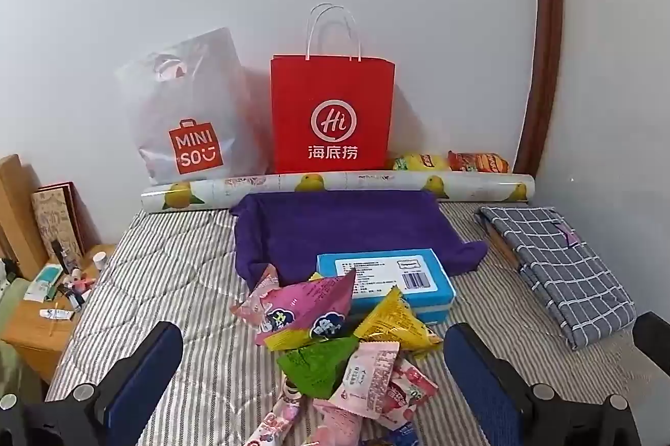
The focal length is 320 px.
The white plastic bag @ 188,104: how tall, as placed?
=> 30.8 centimetres
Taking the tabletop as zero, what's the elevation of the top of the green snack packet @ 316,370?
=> 5.5 centimetres
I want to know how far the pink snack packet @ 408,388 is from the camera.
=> 27.8 centimetres
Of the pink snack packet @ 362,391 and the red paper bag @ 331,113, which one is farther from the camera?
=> The red paper bag
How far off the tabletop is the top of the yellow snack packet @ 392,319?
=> 7.1 centimetres
